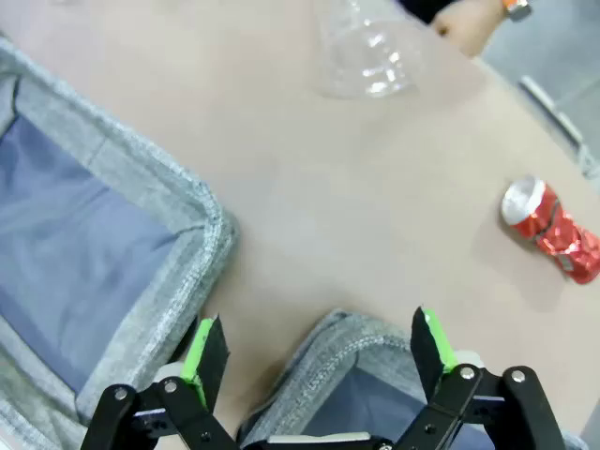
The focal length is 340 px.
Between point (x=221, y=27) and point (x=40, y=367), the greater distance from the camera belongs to point (x=221, y=27).
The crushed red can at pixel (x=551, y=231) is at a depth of 235 mm.
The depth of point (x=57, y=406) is 196 mm.
